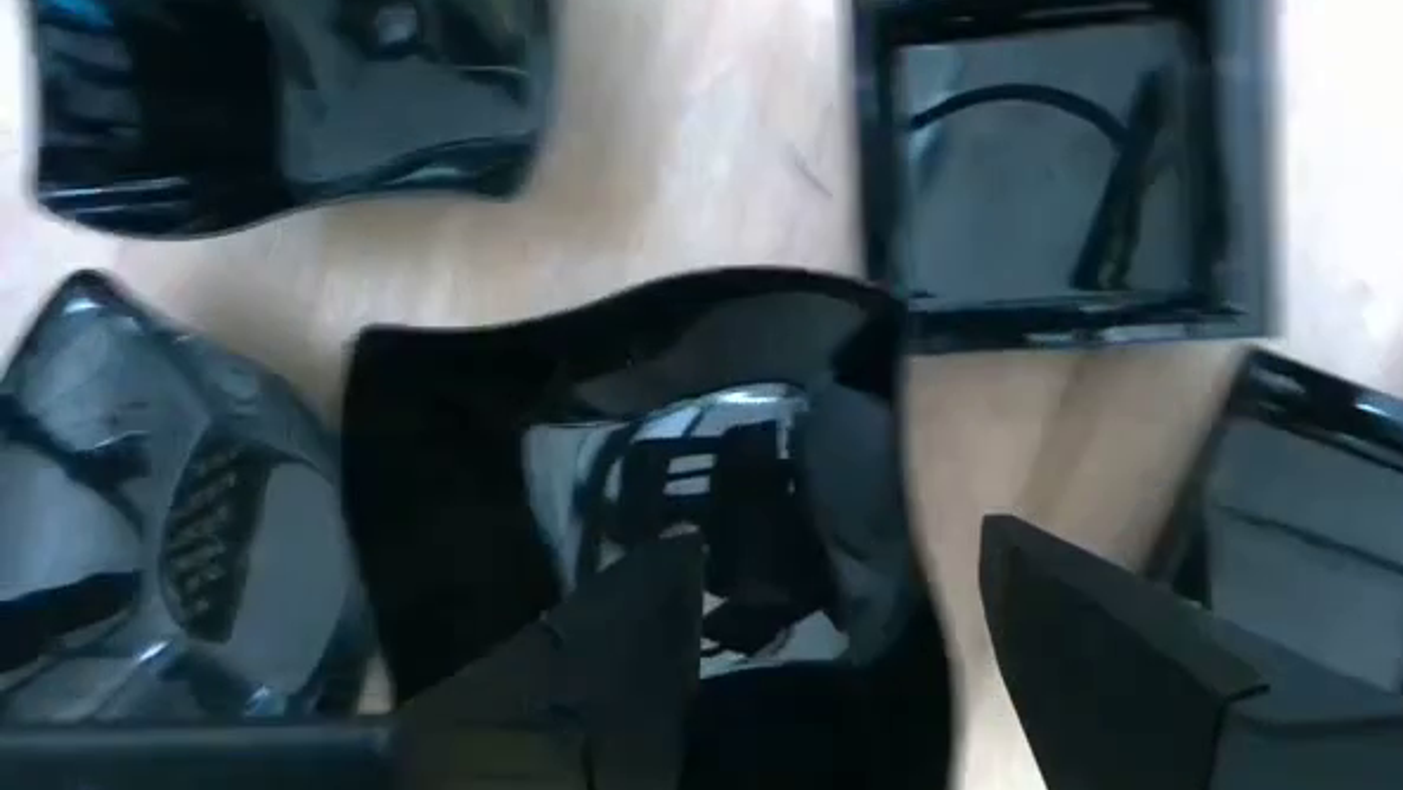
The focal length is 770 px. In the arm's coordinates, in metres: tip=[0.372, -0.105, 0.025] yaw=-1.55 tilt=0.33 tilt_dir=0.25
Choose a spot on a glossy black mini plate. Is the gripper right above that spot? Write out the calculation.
Glossy black mini plate: at (1065, 95)
Going straight down, the gripper lands at: (832, 511)
Offset right in the picture ~ 0.036 m
Offset up in the picture ~ 0.069 m
Picture right, in the arm's axes = (cos(yaw), sin(yaw)) = (cos(-1.55), sin(-1.55)) = (0.021, -1.000)
Picture up, in the arm's axes = (-sin(yaw), cos(yaw)) = (1.000, 0.021)
Move = offset right * picture right + offset up * picture up = 0.036 * (0.021, -1.000) + 0.069 * (1.000, 0.021) = (0.070, -0.035) m
Goal = tip + move = (0.372, -0.105) + (0.070, -0.035) = (0.442, -0.140) m
Length of the move = sqrt(0.070**2 + (-0.035)**2) = 0.078 m
Lined up (within 0.02 m)? 0.078 >= 0.02, so no
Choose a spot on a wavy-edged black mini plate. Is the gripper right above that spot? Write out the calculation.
Wavy-edged black mini plate: at (254, 95)
Going straight down, the gripper lands at: (832, 511)
Offset right in the picture ~ -0.106 m
Offset up in the picture ~ 0.076 m
Picture right, in the arm's axes = (cos(yaw), sin(yaw)) = (cos(-1.55), sin(-1.55)) = (0.021, -1.000)
Picture up, in the arm's axes = (-sin(yaw), cos(yaw)) = (1.000, 0.021)
Move = offset right * picture right + offset up * picture up = -0.106 * (0.021, -1.000) + 0.076 * (1.000, 0.021) = (0.074, 0.108) m
Goal = tip + move = (0.372, -0.105) + (0.074, 0.108) = (0.446, 0.003) m
Length of the move = sqrt(0.074**2 + 0.108**2) = 0.131 m
Lined up (within 0.02 m)? 0.131 >= 0.02, so no
